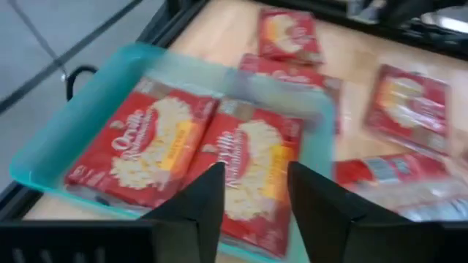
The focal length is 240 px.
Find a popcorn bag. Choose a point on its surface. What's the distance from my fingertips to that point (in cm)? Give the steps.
Where the fingertips would meet: pixel (257, 175), depth: about 11.0 cm
Popcorn bag: pixel (129, 169), depth: about 23.3 cm
Forward = object depth - fingertip depth = 23.3 - 11.0 = 12.3 cm
Right of the fingertips: about -11.5 cm
Down from the fingertips: about 1.6 cm
Total distance = sqrt(forward^2 + right^2 + down^2) = sqrt(12.3^2 + (-11.5)^2 + 1.6^2) = 16.9 cm
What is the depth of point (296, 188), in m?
0.092
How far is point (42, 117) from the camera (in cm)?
130.7
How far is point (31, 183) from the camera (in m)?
0.191
